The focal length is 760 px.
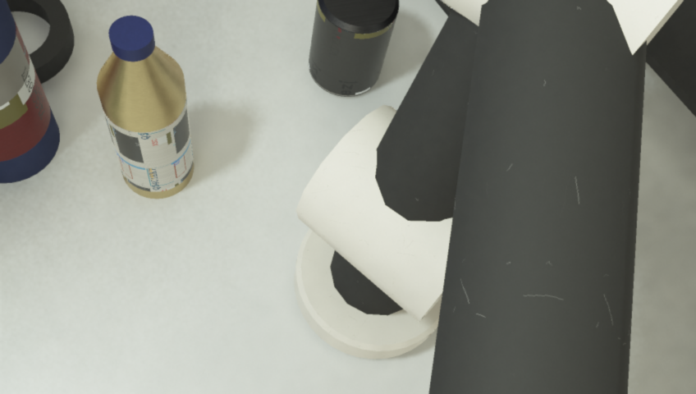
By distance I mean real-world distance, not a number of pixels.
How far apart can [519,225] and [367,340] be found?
1.096 feet

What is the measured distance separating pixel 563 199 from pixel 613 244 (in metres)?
0.03

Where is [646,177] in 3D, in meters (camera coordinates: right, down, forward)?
(0.302, -0.019, 0.765)

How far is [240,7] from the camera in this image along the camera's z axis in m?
0.79

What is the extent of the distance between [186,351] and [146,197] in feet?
0.48

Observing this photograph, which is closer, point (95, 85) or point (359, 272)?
point (359, 272)

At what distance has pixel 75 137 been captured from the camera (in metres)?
0.70

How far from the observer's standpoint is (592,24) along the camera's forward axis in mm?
333

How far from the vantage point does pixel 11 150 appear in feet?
2.07

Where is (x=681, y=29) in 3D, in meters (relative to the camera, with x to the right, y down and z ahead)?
(0.293, -0.147, 0.665)

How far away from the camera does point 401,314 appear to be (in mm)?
632

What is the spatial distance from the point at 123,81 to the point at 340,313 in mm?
251

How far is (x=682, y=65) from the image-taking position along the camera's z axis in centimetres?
68.2

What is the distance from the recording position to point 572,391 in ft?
0.93

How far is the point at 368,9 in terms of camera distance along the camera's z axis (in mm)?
671

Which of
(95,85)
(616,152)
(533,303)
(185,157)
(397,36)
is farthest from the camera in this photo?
(397,36)

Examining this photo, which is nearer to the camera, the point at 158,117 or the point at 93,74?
the point at 158,117

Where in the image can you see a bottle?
(146,111)

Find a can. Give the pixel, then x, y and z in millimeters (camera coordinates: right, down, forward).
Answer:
(350, 43), at (3, -137, 678)
